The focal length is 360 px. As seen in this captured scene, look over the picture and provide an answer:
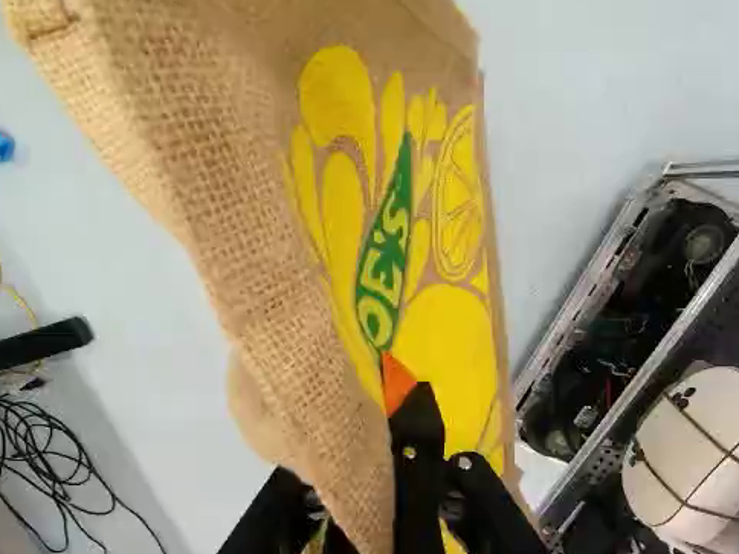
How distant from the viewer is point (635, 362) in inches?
21.19

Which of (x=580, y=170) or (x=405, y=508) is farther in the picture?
(x=580, y=170)

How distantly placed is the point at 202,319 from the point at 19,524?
1007mm

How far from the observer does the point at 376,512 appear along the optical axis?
0.100m

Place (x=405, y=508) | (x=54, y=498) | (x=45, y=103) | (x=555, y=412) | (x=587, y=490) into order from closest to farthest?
1. (x=405, y=508)
2. (x=587, y=490)
3. (x=555, y=412)
4. (x=45, y=103)
5. (x=54, y=498)

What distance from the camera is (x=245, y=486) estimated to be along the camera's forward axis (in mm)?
901

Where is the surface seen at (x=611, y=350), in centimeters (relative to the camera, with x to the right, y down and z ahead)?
(39.5, 12.0, 57.2)

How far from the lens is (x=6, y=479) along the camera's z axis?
1.027 metres

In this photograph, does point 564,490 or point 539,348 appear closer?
point 564,490

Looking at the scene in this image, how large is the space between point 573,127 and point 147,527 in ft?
4.670

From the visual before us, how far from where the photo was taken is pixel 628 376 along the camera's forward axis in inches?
20.85

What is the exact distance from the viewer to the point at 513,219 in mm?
669

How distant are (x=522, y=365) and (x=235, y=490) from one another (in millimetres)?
781

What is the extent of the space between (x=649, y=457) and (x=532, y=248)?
1.389ft

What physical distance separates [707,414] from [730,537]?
10.6 cm

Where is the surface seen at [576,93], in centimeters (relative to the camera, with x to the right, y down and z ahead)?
(33.9, -29.9, 61.2)

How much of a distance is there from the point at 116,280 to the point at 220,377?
30.7cm

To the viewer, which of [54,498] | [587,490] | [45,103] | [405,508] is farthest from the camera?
[54,498]

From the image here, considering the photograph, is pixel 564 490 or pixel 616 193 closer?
pixel 564 490

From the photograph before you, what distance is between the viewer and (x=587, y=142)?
0.624 meters

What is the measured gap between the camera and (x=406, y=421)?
13.8 cm

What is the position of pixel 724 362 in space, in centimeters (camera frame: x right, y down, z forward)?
(35.8, 8.6, 34.3)

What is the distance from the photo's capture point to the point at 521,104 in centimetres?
62.8
